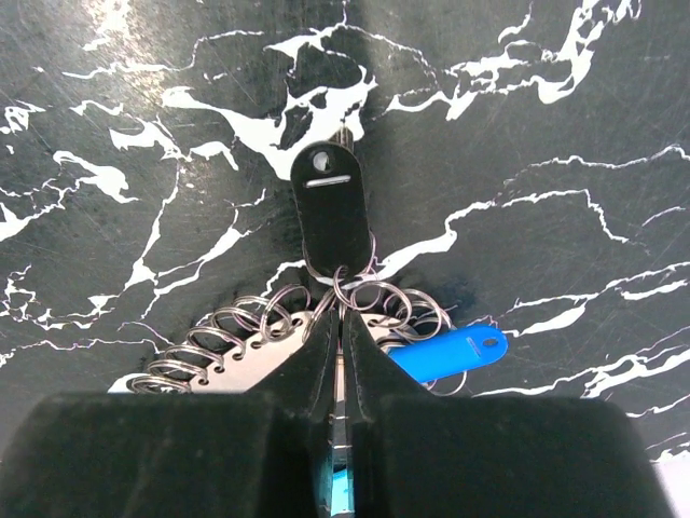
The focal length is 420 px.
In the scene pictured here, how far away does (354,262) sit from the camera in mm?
148

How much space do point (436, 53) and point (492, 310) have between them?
0.101 meters

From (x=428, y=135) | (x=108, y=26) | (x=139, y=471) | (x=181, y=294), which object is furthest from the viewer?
(x=181, y=294)

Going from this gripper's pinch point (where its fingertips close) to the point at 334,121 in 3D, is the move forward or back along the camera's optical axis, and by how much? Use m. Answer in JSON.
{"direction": "back", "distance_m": 0.025}

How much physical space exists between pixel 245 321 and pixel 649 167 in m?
0.154

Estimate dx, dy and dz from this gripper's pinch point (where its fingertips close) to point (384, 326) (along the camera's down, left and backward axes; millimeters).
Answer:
(5, -17, -17)

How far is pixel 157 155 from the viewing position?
12.4 cm

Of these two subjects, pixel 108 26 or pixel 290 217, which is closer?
pixel 108 26

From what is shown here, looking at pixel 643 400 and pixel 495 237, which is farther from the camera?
pixel 643 400

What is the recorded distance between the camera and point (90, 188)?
5.01 inches

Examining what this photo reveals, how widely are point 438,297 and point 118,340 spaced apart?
125 millimetres

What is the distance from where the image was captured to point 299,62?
0.375ft

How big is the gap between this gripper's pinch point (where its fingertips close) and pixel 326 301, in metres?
0.013

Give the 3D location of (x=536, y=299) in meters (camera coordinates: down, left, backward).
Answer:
(0.015, -0.078, -0.172)

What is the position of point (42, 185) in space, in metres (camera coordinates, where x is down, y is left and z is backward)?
(-0.023, 0.091, -0.125)

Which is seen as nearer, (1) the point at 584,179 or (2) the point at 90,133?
(2) the point at 90,133

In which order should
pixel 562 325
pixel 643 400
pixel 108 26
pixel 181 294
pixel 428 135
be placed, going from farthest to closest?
pixel 643 400 > pixel 562 325 > pixel 181 294 > pixel 428 135 > pixel 108 26

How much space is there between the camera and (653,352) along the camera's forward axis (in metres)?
0.199

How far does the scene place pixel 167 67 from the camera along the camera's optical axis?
11.2 centimetres

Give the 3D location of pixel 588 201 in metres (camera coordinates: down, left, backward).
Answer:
(-0.022, -0.086, -0.148)

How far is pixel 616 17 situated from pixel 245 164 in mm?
113

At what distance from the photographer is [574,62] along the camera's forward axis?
0.122 m

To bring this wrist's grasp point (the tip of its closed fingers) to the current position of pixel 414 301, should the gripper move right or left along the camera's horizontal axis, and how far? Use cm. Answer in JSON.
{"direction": "right", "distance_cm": 2.8}

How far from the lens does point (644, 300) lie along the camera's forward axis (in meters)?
0.179

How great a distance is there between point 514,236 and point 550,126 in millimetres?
40

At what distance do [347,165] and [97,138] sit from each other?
0.073 metres

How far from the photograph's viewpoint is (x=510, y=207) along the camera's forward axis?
14.6cm
